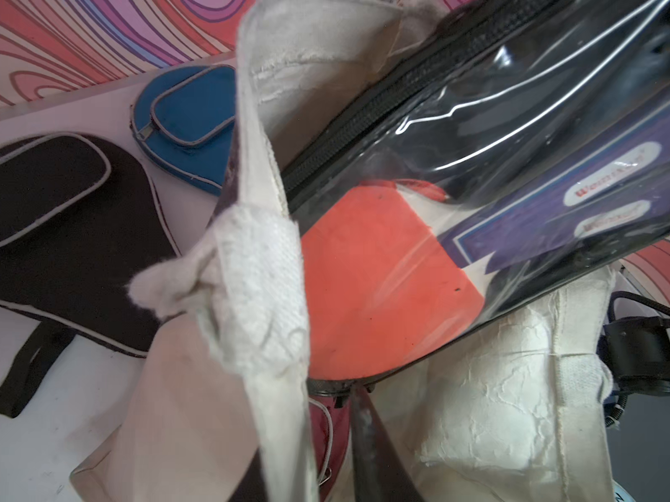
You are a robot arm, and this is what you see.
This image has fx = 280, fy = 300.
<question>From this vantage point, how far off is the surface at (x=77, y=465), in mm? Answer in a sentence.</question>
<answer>The surface at (x=77, y=465) lies at roughly 250 mm from the camera.</answer>
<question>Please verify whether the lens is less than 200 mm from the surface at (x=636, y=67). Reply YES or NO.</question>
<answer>YES</answer>
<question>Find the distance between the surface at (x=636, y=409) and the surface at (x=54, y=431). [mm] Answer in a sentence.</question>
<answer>The segment joining the surface at (x=636, y=409) and the surface at (x=54, y=431) has a length of 817 mm.</answer>
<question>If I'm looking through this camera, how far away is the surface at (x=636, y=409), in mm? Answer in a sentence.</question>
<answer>The range from the camera to the surface at (x=636, y=409) is 501 mm.</answer>
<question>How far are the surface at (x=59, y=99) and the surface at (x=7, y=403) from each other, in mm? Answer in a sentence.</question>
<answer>A string stretched from the surface at (x=59, y=99) to the surface at (x=7, y=403) would measure 372 mm.</answer>
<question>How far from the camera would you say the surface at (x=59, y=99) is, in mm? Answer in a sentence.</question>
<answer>The surface at (x=59, y=99) is at a depth of 381 mm.</answer>
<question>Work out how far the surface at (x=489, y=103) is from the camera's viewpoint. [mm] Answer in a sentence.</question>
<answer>The surface at (x=489, y=103) appears at a camera distance of 114 mm.</answer>
